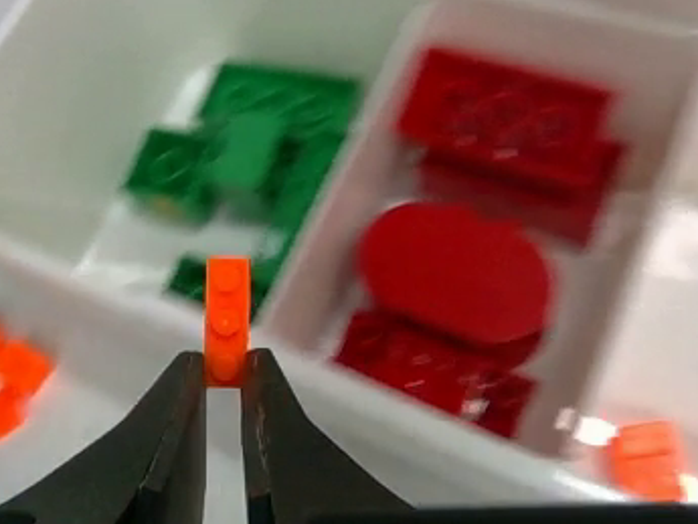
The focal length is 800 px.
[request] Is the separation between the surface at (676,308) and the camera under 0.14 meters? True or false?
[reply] False.
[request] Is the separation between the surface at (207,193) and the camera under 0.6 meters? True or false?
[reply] True.
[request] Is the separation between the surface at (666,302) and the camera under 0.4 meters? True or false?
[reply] True.
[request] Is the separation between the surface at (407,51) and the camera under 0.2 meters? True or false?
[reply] False.
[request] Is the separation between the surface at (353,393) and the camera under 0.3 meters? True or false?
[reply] True.
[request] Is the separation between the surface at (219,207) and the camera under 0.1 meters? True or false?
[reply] False.
